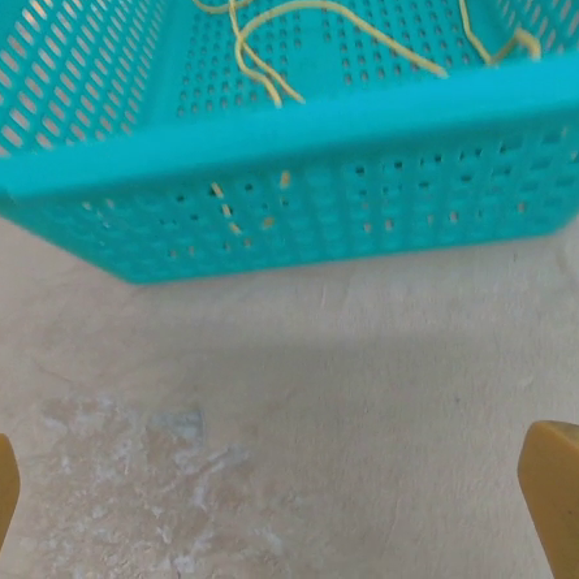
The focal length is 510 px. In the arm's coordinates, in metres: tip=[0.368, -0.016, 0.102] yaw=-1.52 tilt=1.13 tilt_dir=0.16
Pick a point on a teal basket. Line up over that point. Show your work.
Teal basket: pixel (83, 104)
Where the gripper would land: (322, 535)
Offset right in the picture: about -0.096 m
Offset up in the picture: about 0.183 m
Picture right, in the arm's axes = (cos(yaw), sin(yaw)) = (cos(-1.52), sin(-1.52)) = (0.051, -0.999)
Picture up, in the arm's axes = (-sin(yaw), cos(yaw)) = (0.999, 0.051)
Move = offset right * picture right + offset up * picture up = -0.096 * (0.051, -0.999) + 0.183 * (0.999, 0.051) = (0.178, 0.105) m
Target = tip + move = (0.368, -0.016) + (0.178, 0.105) = (0.546, 0.089) m
Length of the move = sqrt(0.178^2 + 0.105^2) = 0.207 m
Already lined up (within 0.02 m)? 0.207 >= 0.02, so no
